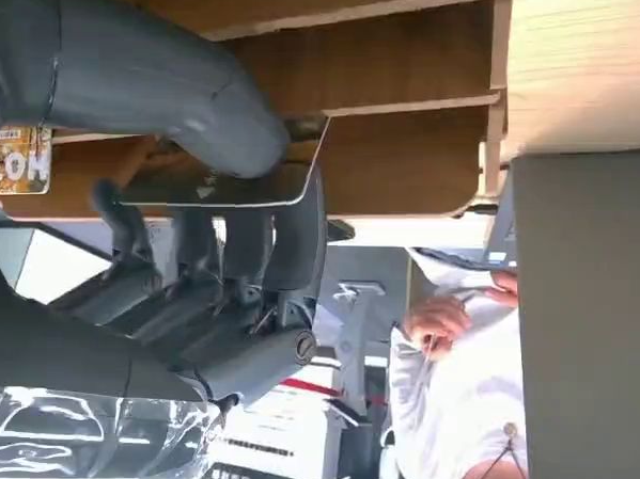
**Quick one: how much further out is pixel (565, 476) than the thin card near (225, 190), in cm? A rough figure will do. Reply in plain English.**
Around 7 cm, I think.

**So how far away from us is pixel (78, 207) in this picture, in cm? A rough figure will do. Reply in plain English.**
Depth: 17 cm.

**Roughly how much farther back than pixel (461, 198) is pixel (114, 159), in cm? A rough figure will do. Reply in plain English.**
Around 3 cm, I think.

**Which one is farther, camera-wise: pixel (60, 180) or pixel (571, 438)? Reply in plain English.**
Pixel (571, 438) is the more distant one.

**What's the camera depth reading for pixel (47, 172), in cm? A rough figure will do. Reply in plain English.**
Approximately 15 cm.

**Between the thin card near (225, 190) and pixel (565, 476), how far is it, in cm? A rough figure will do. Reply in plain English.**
roughly 19 cm

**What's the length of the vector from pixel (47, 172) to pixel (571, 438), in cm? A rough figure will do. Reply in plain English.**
Around 24 cm.

